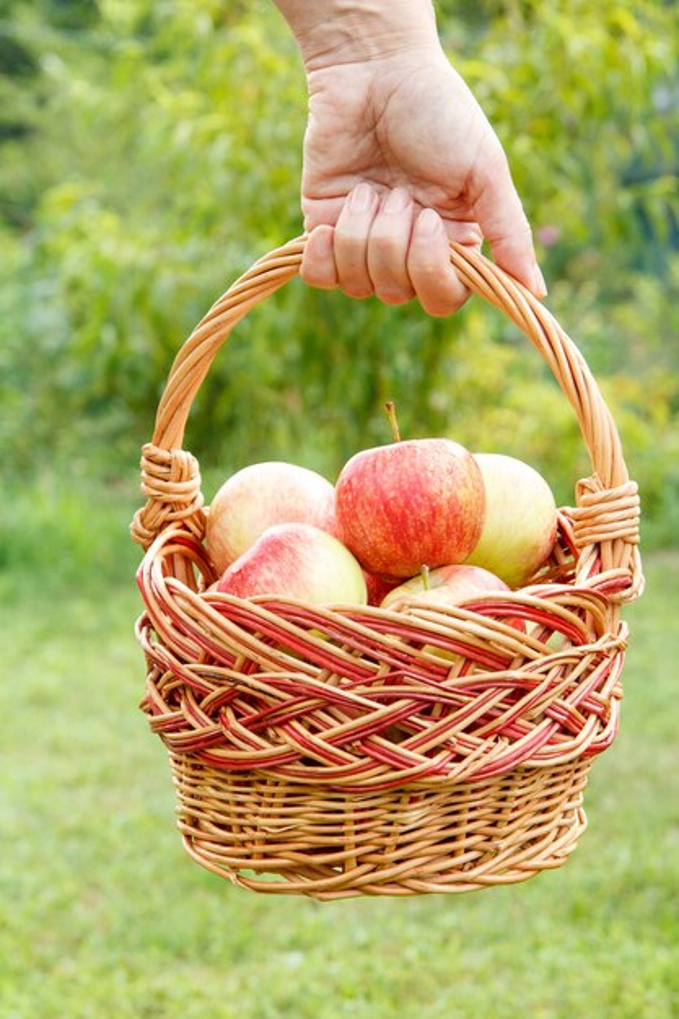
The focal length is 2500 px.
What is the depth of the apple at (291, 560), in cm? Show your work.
Edges: (216, 583), (367, 598)
Actual span ≈ 7.4 cm
Span in pixels = sqrt((367 - 216)^2 + (598 - 583)^2) = 152 px
Distance from the camera = focal length * actual span / span in pixels = 2500 * 7.4 / 152 = 121.7 cm
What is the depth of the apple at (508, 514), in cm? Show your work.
Edges: (517, 460), (509, 588)
Actual span ≈ 6.6 cm
Span in pixels = sqrt((517 - 509)^2 + (588 - 460)^2) = 128 px
Distance from the camera = focal length * actual span / span in pixels = 2500 * 6.6 / 128 = 128.9 cm
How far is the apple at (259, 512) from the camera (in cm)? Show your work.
Edges: (205, 533), (333, 486)
Actual span ≈ 7.1 cm
Span in pixels = sqrt((333 - 205)^2 + (533 - 486)^2) = 136 px
Distance from the camera = focal length * actual span / span in pixels = 2500 * 7.1 / 136 = 130.5 cm
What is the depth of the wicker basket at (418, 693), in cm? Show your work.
Edges: (302, 240), (302, 893)
Actual span ≈ 30.4 cm
Span in pixels = 893 - 240 = 653 px
Distance from the camera = focal length * actual span / span in pixels = 2500 * 30.4 / 653 = 116.4 cm
